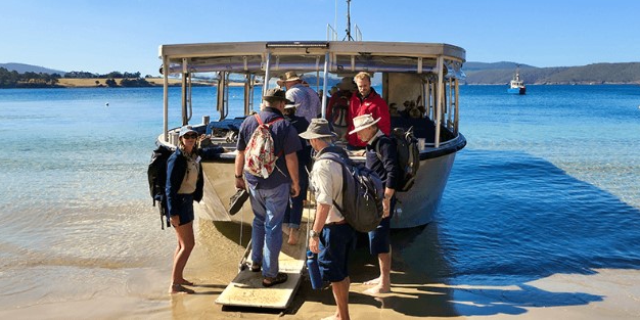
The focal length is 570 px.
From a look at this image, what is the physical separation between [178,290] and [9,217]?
6042mm

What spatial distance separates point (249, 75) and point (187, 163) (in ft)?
26.3

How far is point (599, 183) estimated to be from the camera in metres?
14.4

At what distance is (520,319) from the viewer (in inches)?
224

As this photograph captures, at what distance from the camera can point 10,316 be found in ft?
19.1

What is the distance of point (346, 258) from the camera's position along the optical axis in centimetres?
473

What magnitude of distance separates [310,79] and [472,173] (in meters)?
8.75

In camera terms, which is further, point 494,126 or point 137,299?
point 494,126

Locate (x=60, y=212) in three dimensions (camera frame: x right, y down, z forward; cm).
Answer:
(-497, 100, 1099)

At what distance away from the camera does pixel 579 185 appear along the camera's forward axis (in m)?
14.2

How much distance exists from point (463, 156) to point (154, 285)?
1586cm

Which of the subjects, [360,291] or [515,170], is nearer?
[360,291]

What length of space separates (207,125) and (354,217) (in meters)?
7.10

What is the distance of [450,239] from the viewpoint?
912 centimetres

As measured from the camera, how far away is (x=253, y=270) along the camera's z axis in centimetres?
617

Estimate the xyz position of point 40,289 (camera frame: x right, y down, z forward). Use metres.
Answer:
(-3.25, 1.51, 6.66)

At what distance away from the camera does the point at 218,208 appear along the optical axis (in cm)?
853

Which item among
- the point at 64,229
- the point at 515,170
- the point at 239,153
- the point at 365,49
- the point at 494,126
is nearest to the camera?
the point at 239,153

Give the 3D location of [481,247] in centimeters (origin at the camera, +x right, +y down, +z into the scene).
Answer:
(243, 133, 868)

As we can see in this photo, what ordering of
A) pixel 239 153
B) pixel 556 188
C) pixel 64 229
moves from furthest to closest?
pixel 556 188 > pixel 64 229 > pixel 239 153

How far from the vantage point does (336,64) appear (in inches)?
317

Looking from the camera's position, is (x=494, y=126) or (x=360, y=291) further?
(x=494, y=126)

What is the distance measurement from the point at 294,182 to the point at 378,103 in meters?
1.82
